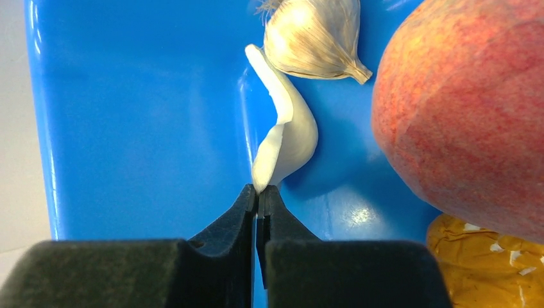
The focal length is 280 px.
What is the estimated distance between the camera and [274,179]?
0.466ft

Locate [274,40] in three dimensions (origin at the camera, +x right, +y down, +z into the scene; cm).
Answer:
(0.0, -5.2, 12.5)

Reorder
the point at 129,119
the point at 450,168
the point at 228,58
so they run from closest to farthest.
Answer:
the point at 450,168 → the point at 129,119 → the point at 228,58

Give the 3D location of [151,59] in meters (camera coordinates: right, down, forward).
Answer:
(-0.077, -0.061, 0.174)

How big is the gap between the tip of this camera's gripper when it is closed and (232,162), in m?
0.07

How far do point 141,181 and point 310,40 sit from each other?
0.13 meters

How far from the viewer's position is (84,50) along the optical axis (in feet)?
0.50

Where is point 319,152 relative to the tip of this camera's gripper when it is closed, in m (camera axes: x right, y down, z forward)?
(0.035, -0.020, 0.020)

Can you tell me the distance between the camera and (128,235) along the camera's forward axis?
16.2 cm

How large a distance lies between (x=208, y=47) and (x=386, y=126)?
0.14 metres

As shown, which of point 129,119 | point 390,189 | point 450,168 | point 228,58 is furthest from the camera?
point 228,58

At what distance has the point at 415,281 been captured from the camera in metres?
0.03

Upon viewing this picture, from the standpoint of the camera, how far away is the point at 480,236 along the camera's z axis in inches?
3.95

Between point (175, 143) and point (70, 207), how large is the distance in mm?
67

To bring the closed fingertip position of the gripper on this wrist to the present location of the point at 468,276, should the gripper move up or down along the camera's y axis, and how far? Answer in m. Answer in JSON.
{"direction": "down", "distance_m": 0.028}

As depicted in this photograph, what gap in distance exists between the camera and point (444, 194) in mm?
71

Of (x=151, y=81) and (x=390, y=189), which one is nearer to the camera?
(x=390, y=189)

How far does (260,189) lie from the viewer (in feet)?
0.44

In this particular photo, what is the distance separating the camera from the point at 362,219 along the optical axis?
6.03 inches

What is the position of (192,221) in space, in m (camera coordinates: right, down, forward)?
(-0.055, 0.044, 0.186)

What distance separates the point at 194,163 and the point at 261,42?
94 millimetres

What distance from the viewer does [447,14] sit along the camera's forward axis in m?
0.06

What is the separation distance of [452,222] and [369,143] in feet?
0.18

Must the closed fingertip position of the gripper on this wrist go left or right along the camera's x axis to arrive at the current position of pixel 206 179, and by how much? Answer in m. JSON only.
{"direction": "left", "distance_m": 0.041}

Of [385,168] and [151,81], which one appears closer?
[385,168]

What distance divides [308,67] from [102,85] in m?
0.12
